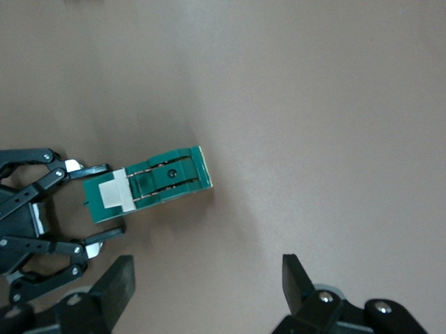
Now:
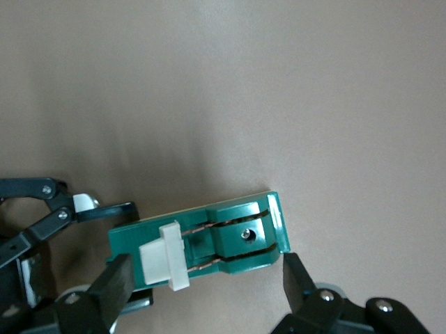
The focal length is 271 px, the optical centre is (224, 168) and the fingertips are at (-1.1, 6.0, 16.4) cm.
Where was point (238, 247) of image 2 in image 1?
[165, 181]
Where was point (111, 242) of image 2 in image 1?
[85, 189]
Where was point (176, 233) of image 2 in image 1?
[122, 174]
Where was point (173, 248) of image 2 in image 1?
[121, 184]
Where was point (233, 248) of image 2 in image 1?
[162, 183]
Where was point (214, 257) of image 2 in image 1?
[154, 191]
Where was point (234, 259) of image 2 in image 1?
[163, 190]
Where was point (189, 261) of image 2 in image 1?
[136, 195]
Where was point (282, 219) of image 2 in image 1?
[205, 165]
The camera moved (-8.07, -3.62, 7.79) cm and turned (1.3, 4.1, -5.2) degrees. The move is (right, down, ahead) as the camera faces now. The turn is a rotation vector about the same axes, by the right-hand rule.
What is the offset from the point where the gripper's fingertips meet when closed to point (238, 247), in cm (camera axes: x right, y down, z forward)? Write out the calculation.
In image 1: (165, 181)
Lens distortion: small
Without the rotation = (165, 181) rotated by (-1.3, -4.1, 5.2) degrees = (143, 181)
Parallax in x = 143 - 238 = -95 px
Pixels from centre = 143 - 224 = -81 px
Depth = (focal length * move right - pixels from centre * move ahead) / parallax = (271 * (-8.07) - (-81) * 7.79) / (-95) = (-2186.97 - (-630.99)) / (-95) = -1555.98 / (-95) = 16.4 cm
Right of the camera = (x - centre x) * depth / focal length = (238 - 224) * 16.4 / 271 = 0.8 cm
Down from the camera = (y - centre y) * depth / focal length = (247 - 168) * 16.4 / 271 = 4.8 cm
From the fingertips = (right, down, depth) - fingertips = (0.8, 4.8, 16.4) - (-1.1, 6.0, 16.4) = (1.9, -1.2, 0.0) cm
Between the fingers? maybe
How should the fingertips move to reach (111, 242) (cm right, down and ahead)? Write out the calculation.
In image 1: (85, 189)
Lens distortion: small
Without the rotation = (85, 189) rotated by (-1.3, -4.1, 5.2) degrees = (58, 182)
Parallax in y = 182 - 242 = -60 px
Pixels from centre = 182 - 168 = 14 px
Depth = (focal length * move down - pixels from centre * move ahead) / parallax = (271 * (-3.62) - 14 * 7.79) / (-60) = (-981.02 - 109.06) / (-60) = -1090.08 / (-60) = 18.2 cm
Right of the camera ~ -7.7 cm
Down from the camera ~ 5.1 cm
From the fingertips = (right, down, depth) - fingertips = (-7.7, 5.1, 18.2) - (-1.1, 6.0, 16.4) = (-6.6, -0.9, 1.8) cm
Between the fingers? no
